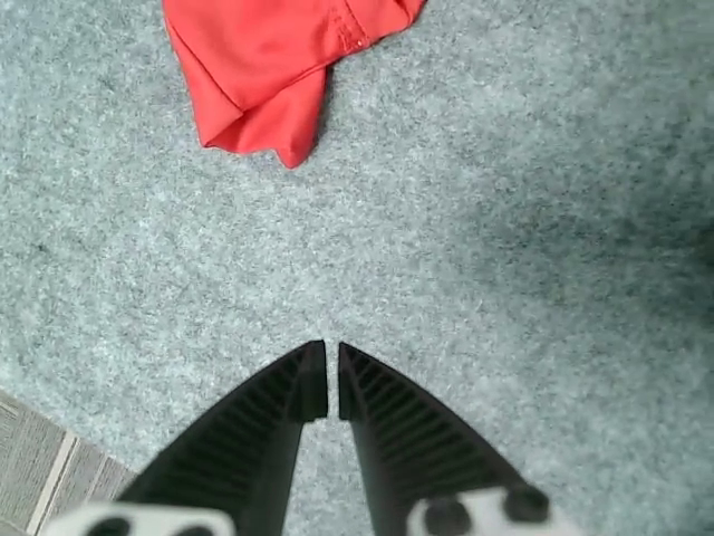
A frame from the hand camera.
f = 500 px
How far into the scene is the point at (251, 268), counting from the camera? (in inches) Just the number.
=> 9
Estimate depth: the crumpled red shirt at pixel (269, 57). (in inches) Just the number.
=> 7
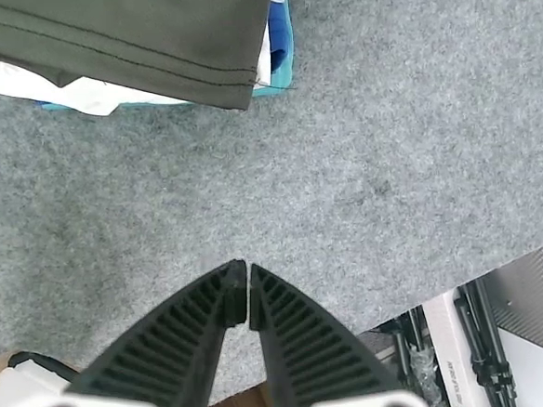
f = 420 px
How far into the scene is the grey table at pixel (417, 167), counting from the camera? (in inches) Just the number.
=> 13
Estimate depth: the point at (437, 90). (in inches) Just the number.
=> 12
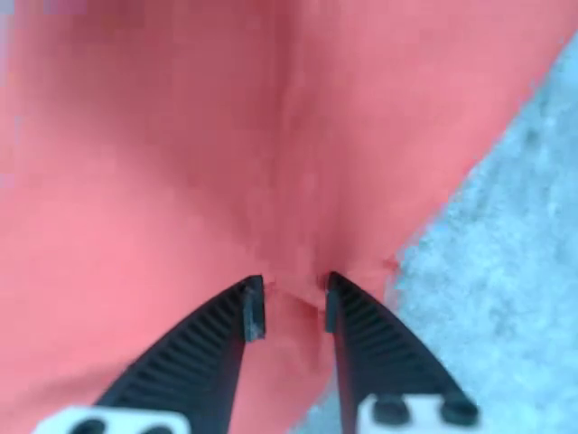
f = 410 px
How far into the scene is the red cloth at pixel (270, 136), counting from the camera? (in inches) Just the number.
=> 5
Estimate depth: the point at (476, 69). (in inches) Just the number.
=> 5
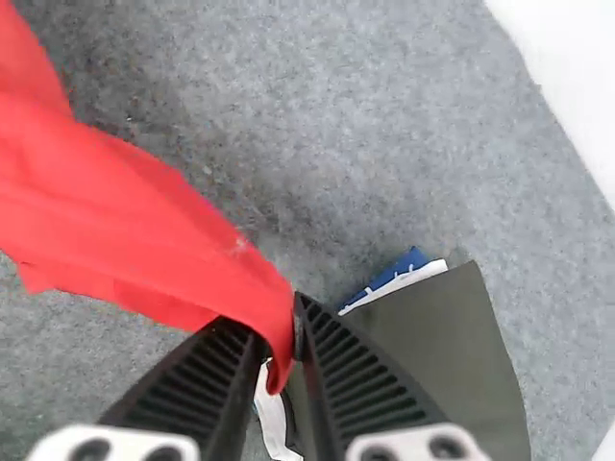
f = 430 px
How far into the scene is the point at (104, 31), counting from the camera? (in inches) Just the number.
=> 10
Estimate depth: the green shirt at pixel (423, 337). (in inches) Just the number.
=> 12
